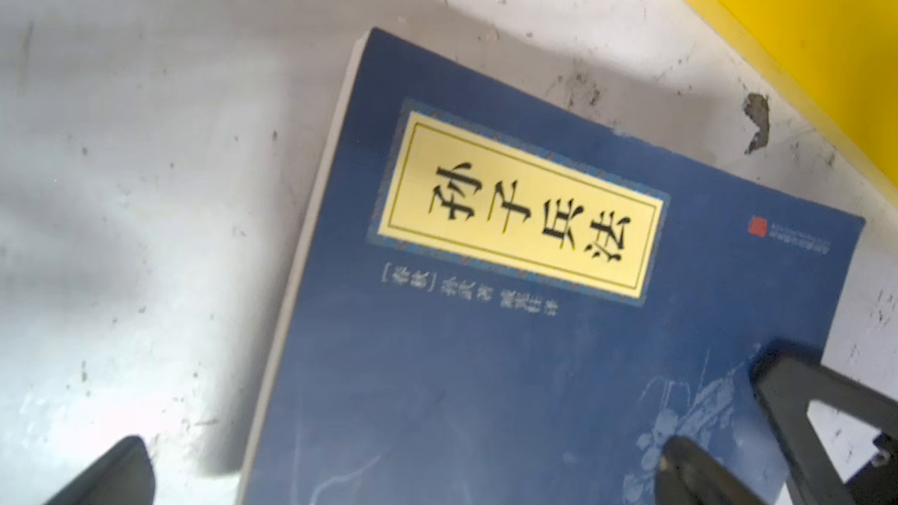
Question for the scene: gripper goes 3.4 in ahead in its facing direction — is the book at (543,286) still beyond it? no
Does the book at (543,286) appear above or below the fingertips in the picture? above
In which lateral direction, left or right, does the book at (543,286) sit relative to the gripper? right
